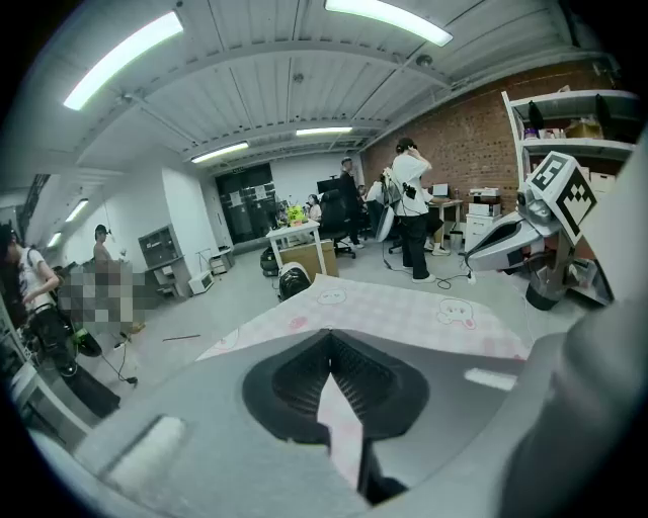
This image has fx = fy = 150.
Q: Find the distance between the spot at pixel column 239, row 339 and the camera.
A: Around 0.30 metres
Q: What's the depth to the spot at pixel column 233, row 285?
A: Around 2.36 metres
Q: So how much further back is the spot at pixel column 388, row 133 than the spot at pixel column 367, row 267, then?
A: Around 0.89 metres
Q: What's the depth of the spot at pixel column 335, row 195 in this frame?
A: Around 2.54 metres
Q: Less than 1.2 metres from the camera: is that where the spot at pixel column 461, row 249 is?
A: No
Q: What's the depth to the spot at pixel column 274, row 294?
A: Around 1.91 metres
